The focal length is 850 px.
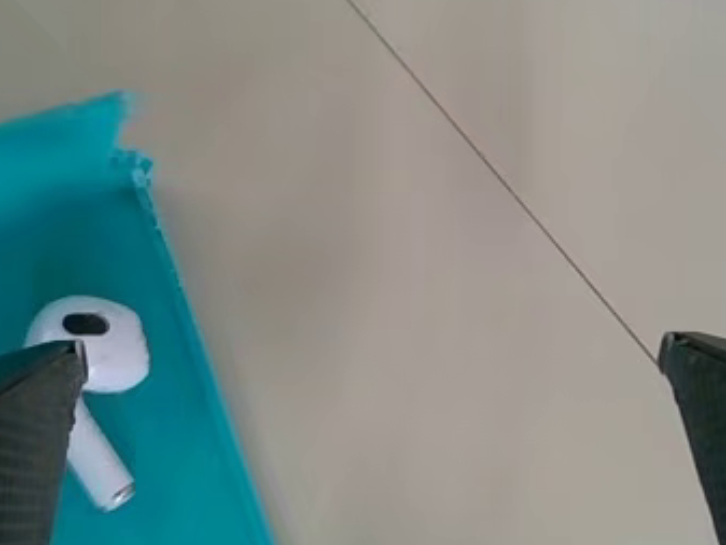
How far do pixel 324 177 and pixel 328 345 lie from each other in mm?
36

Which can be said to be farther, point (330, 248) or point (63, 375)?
point (330, 248)

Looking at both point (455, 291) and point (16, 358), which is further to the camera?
point (455, 291)

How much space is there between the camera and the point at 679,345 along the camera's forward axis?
0.099 meters

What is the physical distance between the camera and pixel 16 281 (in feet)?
0.531

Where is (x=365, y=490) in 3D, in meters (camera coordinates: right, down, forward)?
(0.000, 0.044, 0.171)

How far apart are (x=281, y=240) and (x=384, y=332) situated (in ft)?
0.095

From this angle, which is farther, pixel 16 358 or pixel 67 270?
pixel 67 270

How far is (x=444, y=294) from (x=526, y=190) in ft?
0.103

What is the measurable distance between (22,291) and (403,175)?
8.3 centimetres

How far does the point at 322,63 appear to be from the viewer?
0.618 feet

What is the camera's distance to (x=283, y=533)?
166 mm

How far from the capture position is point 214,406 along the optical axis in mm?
168

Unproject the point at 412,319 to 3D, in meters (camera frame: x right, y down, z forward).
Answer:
(0.010, 0.010, 0.181)

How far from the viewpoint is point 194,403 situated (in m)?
0.168

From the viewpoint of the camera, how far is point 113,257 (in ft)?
0.550

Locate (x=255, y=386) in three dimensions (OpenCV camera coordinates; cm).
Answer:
(-2.2, 2.3, 17.0)

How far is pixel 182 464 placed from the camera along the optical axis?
0.165 meters

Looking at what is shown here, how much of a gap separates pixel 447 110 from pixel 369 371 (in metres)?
0.062

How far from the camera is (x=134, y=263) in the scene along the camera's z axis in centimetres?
16.9

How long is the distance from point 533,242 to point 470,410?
41 mm
